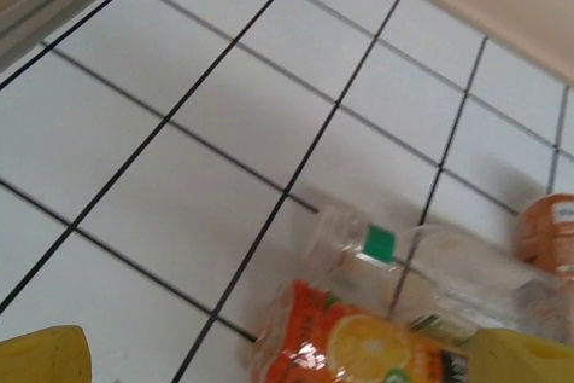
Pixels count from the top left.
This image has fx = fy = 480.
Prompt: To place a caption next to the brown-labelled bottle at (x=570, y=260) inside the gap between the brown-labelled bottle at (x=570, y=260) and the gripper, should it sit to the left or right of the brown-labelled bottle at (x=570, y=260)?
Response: left

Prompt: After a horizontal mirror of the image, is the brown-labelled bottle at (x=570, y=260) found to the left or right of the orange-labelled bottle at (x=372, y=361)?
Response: left

